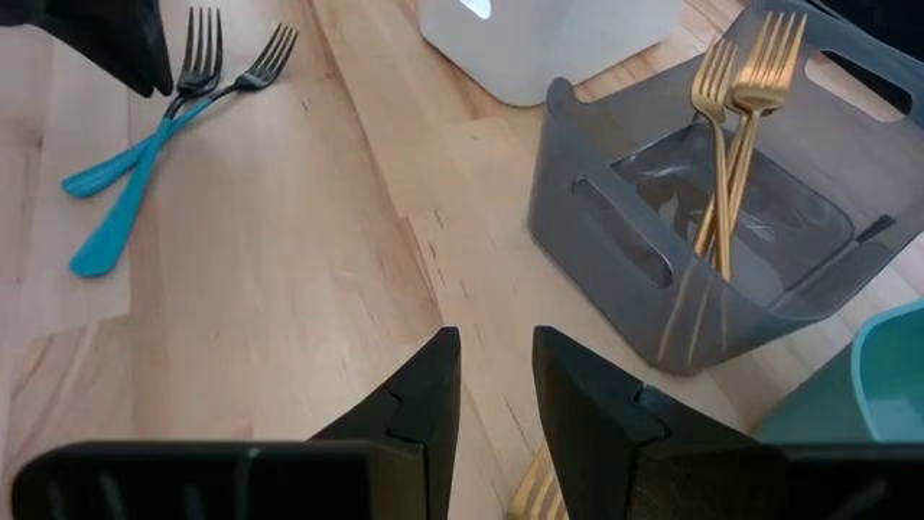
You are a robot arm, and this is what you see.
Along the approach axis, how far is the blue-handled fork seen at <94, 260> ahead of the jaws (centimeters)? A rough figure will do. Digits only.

12

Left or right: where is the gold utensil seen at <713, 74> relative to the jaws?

right

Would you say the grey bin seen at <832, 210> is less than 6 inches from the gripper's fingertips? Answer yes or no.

No.

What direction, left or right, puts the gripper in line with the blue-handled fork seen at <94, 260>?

left

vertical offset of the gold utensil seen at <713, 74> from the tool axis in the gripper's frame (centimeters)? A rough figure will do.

6 up

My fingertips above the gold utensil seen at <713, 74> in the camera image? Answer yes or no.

No.

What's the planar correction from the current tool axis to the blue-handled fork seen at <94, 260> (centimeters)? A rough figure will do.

20 to the left / 3 down

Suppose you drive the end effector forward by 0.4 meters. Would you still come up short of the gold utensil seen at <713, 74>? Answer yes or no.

No.

